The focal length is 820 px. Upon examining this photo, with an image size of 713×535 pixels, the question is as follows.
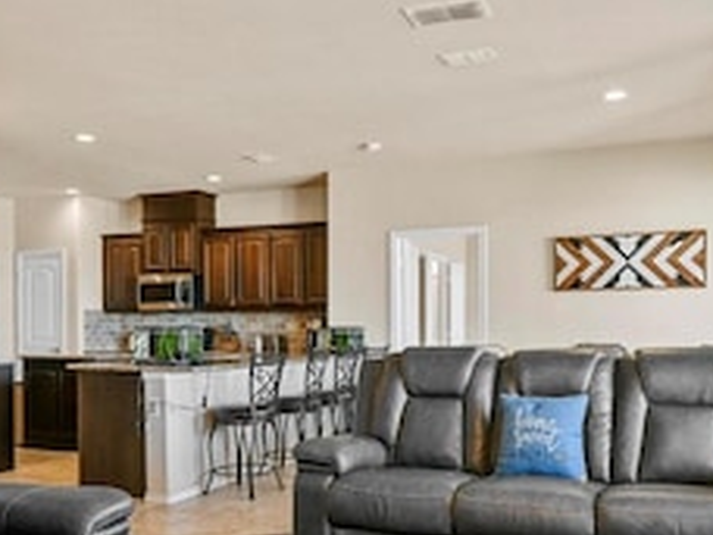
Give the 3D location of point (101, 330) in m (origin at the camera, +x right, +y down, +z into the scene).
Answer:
(-2.95, 0.77, 9.49)

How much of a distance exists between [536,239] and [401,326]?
1.52 m

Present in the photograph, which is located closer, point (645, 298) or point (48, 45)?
point (48, 45)

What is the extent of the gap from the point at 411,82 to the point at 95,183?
4.40m

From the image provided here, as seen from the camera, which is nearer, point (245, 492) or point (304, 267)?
point (245, 492)

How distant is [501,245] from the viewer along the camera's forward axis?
25.0ft

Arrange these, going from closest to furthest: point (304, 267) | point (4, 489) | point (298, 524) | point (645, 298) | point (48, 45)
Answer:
point (4, 489), point (298, 524), point (48, 45), point (645, 298), point (304, 267)

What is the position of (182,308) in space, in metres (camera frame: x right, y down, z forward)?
(-1.92, 0.49, 9.09)

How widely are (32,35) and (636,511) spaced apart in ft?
12.6

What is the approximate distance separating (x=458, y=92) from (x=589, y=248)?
7.71 ft

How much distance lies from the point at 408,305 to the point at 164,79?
3.57 meters

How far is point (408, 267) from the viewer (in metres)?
8.06

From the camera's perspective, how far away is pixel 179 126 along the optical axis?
6447 millimetres

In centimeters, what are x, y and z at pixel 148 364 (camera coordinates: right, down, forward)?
(-148, 72, 584)

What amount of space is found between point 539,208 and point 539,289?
74cm

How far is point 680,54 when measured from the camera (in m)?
4.98

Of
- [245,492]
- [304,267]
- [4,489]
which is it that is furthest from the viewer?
[304,267]

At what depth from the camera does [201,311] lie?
9217 mm

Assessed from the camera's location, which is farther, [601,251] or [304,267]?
[304,267]

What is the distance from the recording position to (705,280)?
697cm

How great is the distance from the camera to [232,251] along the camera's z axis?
8995mm

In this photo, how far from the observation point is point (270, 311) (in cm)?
904

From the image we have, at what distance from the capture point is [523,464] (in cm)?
375
